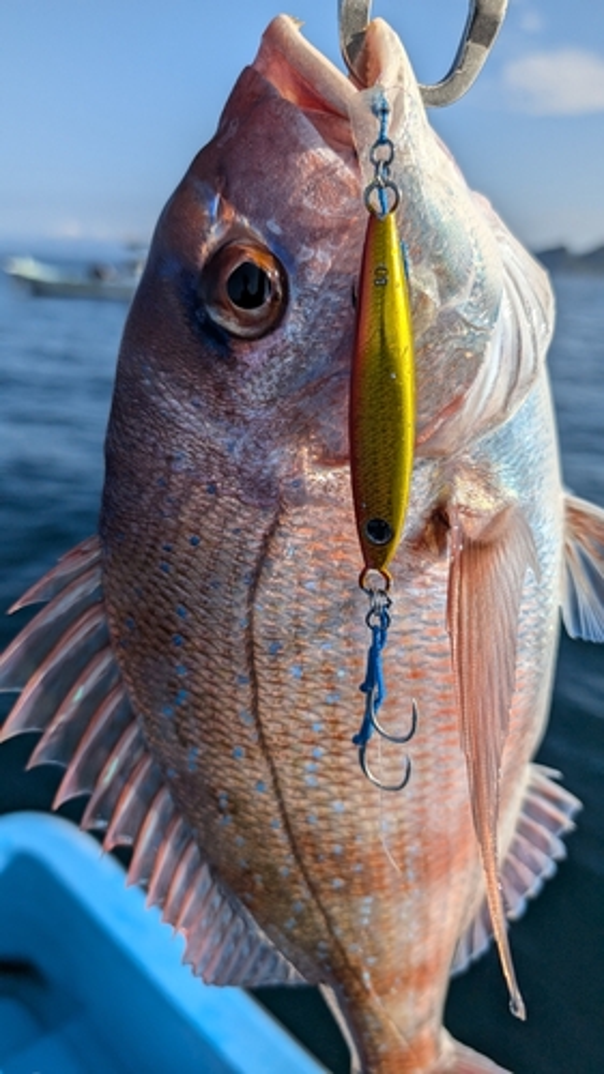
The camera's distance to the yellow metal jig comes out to 262 mm.
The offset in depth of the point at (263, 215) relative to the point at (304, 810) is -61 mm.
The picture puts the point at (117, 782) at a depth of 385 mm.
